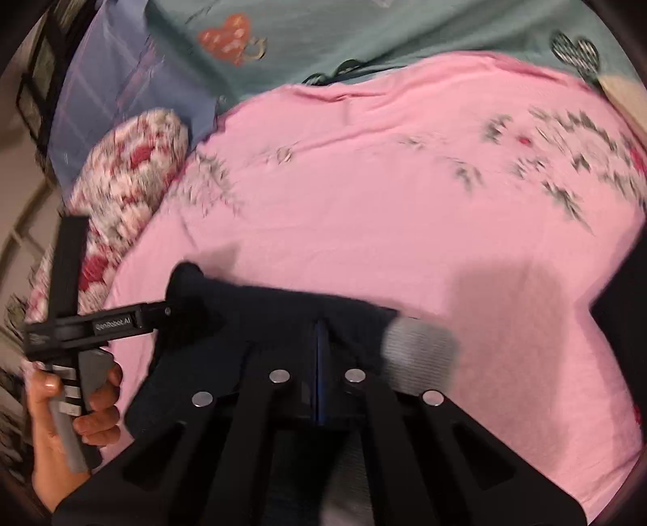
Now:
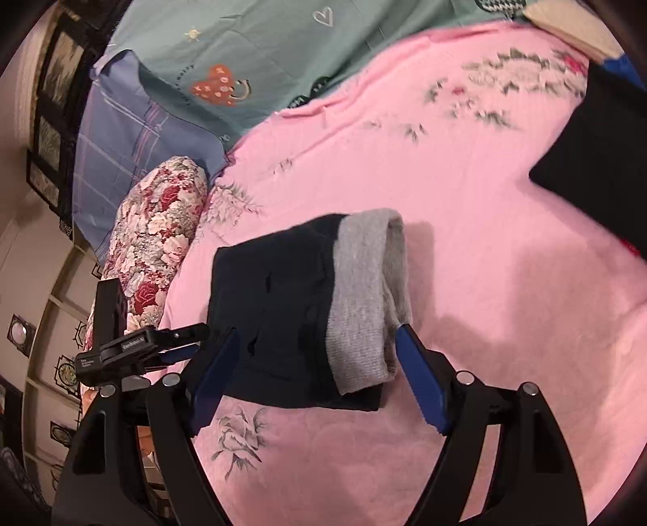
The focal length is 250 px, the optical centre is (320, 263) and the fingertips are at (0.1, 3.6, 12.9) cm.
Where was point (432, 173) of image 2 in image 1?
[486, 249]
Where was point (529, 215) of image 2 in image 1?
[577, 359]
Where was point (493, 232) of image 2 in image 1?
[540, 369]
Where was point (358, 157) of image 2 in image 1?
[387, 181]
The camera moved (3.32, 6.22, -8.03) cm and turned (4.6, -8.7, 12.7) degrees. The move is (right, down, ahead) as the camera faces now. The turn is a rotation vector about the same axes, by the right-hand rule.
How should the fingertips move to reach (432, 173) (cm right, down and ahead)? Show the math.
Match in image 1: (486, 249)
Lens distortion: too large to triangulate
Estimated depth ≈ 21.9 cm
Right of the camera ≈ 11.1 cm
Down from the camera ≈ -9.0 cm
Offset = (right, down, depth) - fingertips = (11.1, -9.0, 21.9) - (0.1, 3.6, 12.9) = (11.0, -12.6, 9.0) cm
Between the fingers? no
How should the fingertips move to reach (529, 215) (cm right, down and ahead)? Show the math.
Match in image 1: (577, 359)
Lens distortion: too large to triangulate
Estimated depth ≈ 13.4 cm
Right of the camera ≈ 15.5 cm
Down from the camera ≈ -3.5 cm
Offset = (right, down, depth) - fingertips = (15.5, -3.5, 13.4) - (0.1, 3.6, 12.9) = (15.4, -7.1, 0.5) cm
Between the fingers? no
